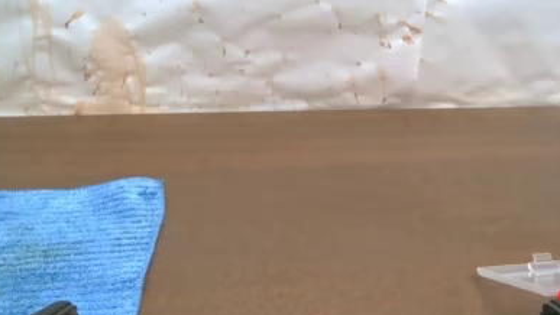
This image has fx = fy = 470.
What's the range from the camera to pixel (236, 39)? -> Looks like 0.578 m.
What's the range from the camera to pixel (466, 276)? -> Looks like 0.355 m.
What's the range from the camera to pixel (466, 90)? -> Looks like 0.646 m.
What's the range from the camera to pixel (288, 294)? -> Looks like 0.336 m.
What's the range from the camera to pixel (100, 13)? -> Looks like 0.548 m.
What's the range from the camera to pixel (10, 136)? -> Looks like 0.539 m.
